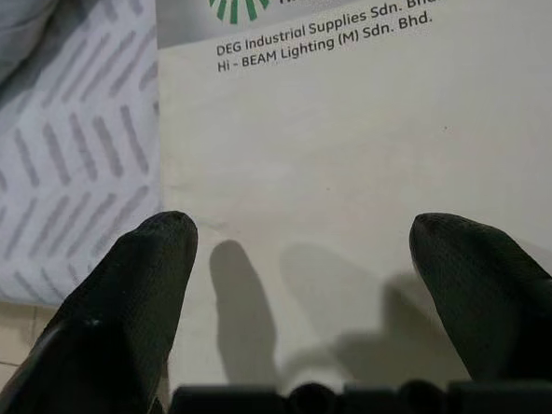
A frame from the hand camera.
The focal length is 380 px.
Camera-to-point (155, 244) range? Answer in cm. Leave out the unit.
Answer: 7.8
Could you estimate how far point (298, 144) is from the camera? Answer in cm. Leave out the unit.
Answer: 12.7
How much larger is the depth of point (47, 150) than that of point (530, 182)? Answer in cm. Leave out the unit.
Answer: 6.2
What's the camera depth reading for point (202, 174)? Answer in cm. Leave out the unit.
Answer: 13.7
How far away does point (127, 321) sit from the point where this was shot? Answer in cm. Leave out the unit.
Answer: 6.2
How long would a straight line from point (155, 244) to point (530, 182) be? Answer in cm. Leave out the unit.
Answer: 10.1
